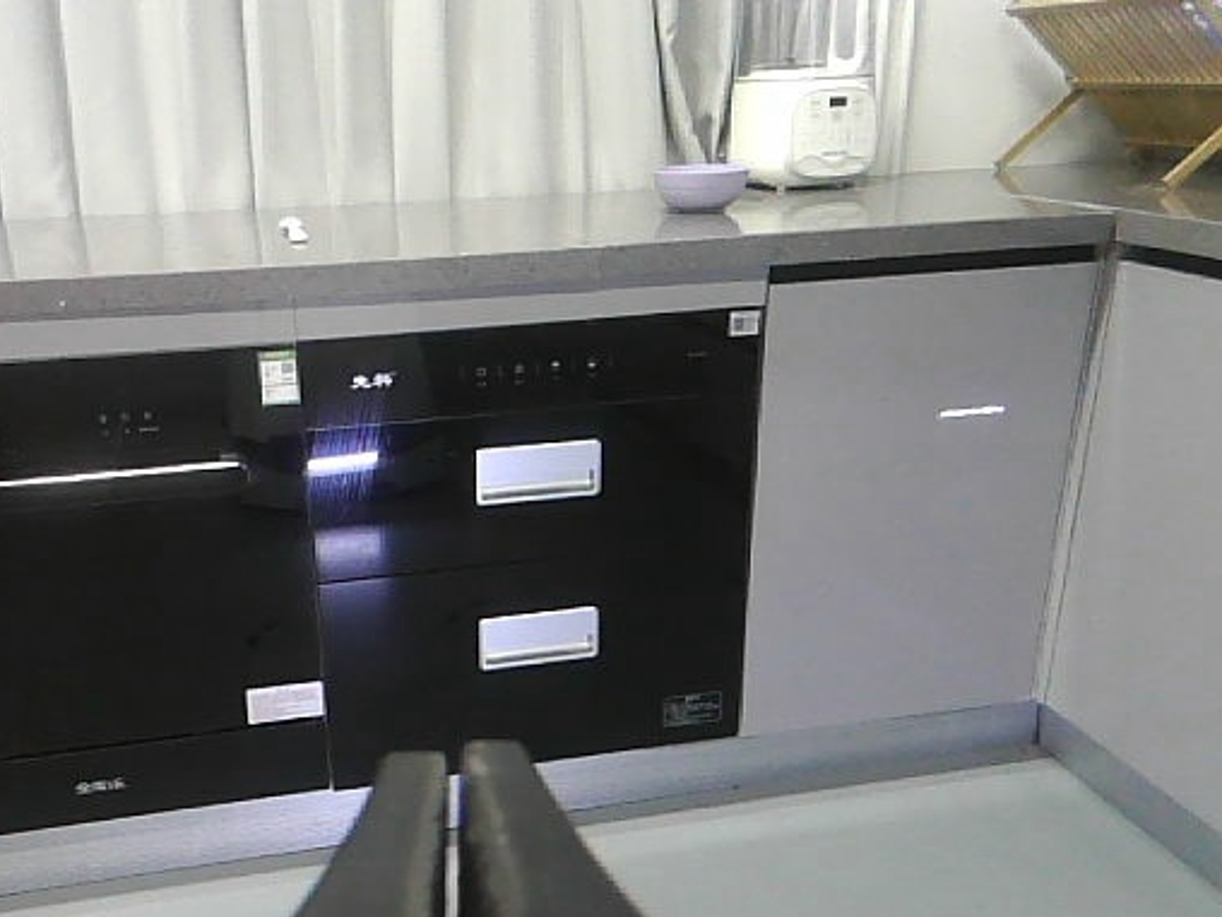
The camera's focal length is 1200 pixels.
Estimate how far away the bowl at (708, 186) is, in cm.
160.0
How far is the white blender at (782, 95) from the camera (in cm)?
182.5
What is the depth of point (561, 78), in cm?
197.5
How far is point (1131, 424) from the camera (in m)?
1.560
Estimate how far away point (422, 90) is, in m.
1.923
